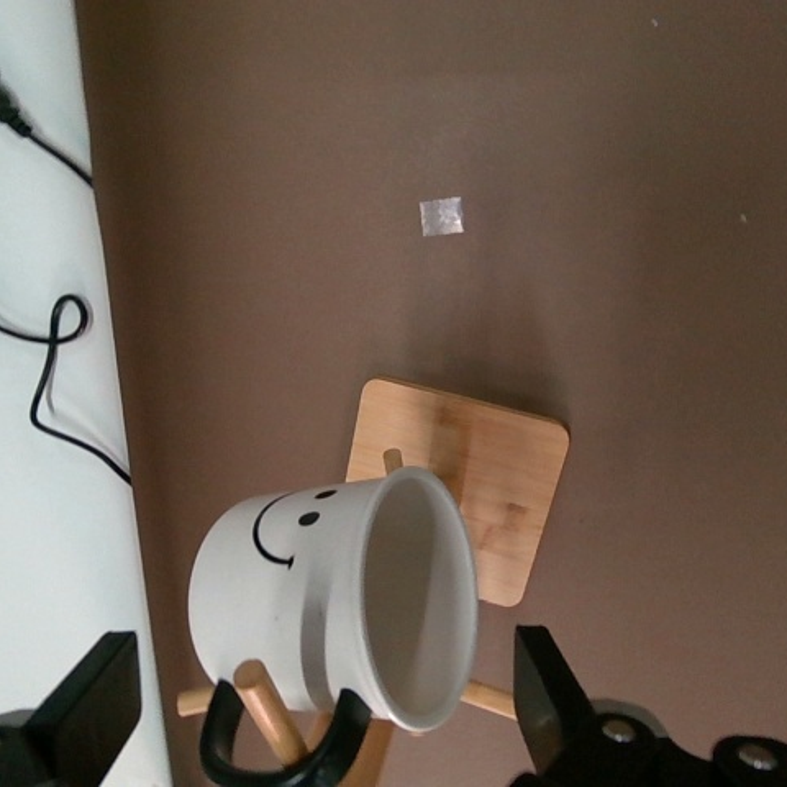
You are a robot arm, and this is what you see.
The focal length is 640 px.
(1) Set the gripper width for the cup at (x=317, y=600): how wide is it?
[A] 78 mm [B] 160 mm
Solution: A
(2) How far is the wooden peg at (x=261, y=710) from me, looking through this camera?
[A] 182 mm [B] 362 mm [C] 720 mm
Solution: A
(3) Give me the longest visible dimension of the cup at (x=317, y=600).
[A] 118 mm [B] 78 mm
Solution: A
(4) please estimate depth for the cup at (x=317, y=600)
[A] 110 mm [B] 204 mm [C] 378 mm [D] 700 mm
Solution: B
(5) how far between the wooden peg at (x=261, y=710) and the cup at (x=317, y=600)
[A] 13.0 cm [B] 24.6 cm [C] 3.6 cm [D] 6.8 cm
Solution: C
